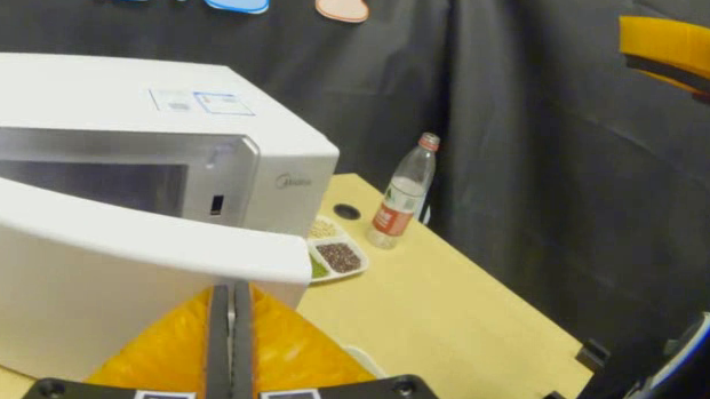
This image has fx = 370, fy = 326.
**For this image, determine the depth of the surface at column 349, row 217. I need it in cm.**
Its depth is about 74.0 cm.

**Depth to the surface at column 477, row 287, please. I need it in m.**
Around 0.648 m.

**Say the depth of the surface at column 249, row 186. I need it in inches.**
Roughly 10.9 in.

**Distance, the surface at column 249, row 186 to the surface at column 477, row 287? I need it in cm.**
Looks like 53.1 cm.

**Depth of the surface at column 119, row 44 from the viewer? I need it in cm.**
Somewhere near 49.4 cm.

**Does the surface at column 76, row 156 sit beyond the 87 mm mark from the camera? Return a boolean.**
true

